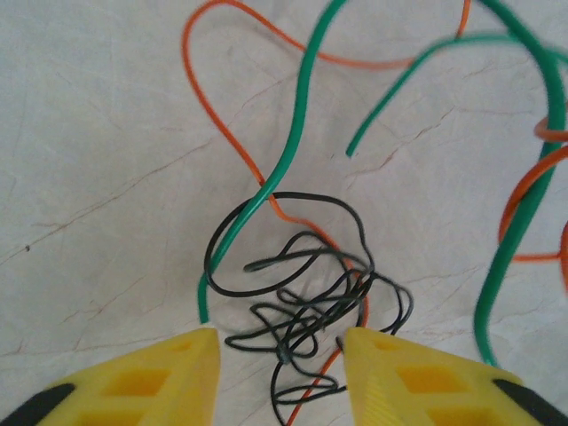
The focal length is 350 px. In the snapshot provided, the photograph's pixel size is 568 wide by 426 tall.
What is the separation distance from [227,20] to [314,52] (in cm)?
3.4

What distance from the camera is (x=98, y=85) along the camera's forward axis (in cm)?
10.3

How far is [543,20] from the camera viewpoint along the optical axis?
183 mm

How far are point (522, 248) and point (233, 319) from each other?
172mm

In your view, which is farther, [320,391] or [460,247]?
[460,247]

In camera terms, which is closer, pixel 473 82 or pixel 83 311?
pixel 83 311

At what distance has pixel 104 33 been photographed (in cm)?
10.2

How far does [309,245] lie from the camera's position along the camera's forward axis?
0.140 m

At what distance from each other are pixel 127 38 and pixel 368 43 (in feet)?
0.299

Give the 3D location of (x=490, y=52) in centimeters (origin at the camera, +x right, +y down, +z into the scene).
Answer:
(10.4, -7.9, 17.0)

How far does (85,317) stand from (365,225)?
4.33 inches

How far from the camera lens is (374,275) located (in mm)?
155

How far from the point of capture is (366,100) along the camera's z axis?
14.3cm

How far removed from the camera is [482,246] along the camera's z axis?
0.603 ft

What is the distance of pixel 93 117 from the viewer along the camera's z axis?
104 mm

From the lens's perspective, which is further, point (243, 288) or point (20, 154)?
point (243, 288)

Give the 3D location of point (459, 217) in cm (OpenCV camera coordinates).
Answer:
(9.0, 0.2, 17.4)
